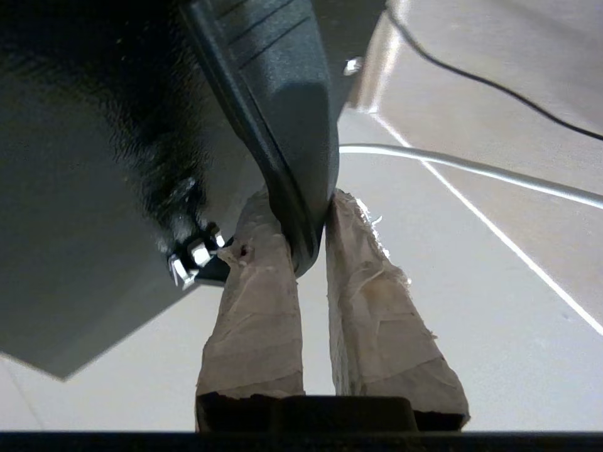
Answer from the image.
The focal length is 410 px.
Is pixel (480,279) more than 74 cm from where the picture was taken?
no

Tell me the distance from the viewpoint to pixel (460,365).
45.9 cm

Compute the depth of pixel (473,211) in camera coordinates.
47.7 cm

I want to know how far pixel (473,223) is from the camera.
49.3 cm

How far away from the viewer does pixel (570,370) sit?
45.6 cm

Work out how far pixel (538,344) is from the camera's viewpoint.
46.3 cm

Estimate how far from the lens pixel (532,279) is.
48.0 cm

Next, the distance between pixel (473,223) and pixel (473,211).
2.2 cm

